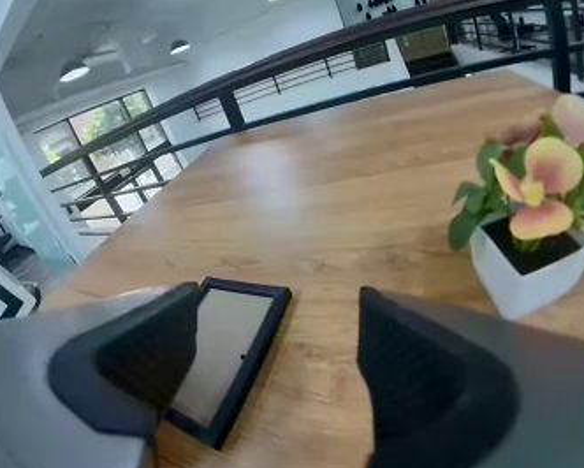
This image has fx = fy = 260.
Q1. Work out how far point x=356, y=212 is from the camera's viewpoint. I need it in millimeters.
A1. 347

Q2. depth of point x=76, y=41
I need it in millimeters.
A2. 2754

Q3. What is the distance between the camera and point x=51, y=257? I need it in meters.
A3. 2.234

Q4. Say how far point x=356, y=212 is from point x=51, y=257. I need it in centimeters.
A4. 319.4

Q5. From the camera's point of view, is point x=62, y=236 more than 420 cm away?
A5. no

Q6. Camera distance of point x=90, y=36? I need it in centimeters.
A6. 290.0

